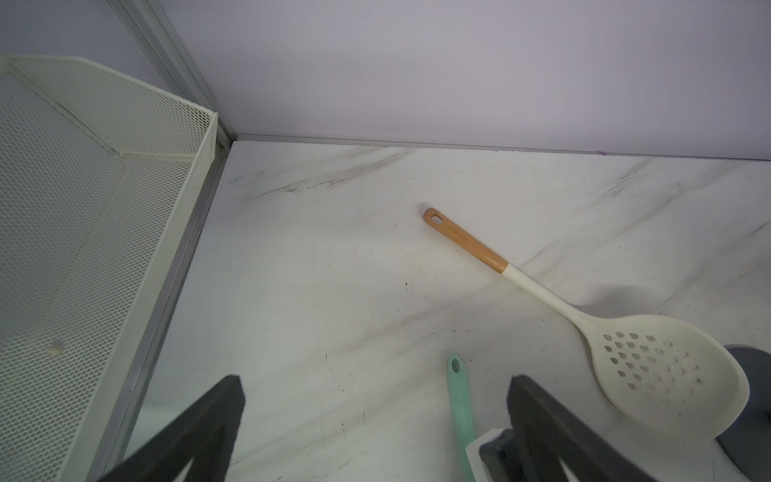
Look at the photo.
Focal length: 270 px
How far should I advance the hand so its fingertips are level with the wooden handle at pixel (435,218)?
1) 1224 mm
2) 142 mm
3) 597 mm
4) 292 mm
4) 292 mm
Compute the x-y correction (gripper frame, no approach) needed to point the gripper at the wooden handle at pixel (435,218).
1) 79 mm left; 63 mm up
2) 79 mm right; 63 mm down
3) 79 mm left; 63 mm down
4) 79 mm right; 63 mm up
2) 79 mm right; 63 mm down
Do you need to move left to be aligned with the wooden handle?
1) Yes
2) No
2) No
